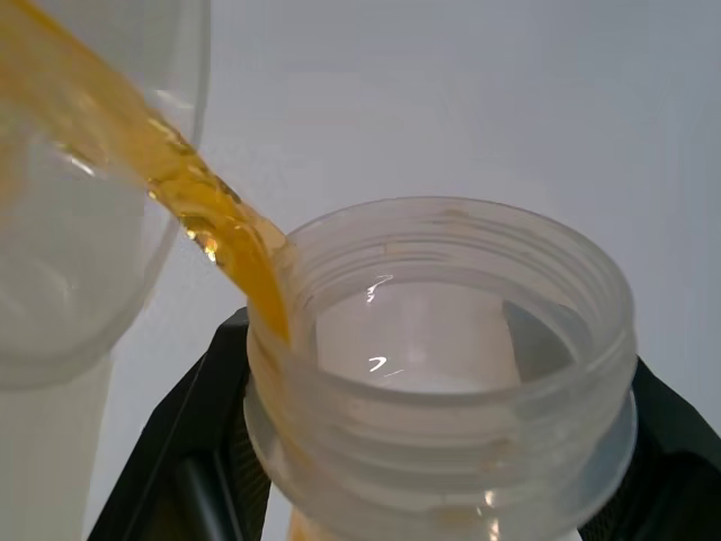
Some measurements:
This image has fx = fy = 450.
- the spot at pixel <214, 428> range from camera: 2.4 in
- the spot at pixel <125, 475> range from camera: 2.4 in
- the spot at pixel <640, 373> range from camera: 2.8 in
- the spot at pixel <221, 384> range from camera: 2.6 in
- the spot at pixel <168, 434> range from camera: 2.5 in
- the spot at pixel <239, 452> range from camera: 2.5 in
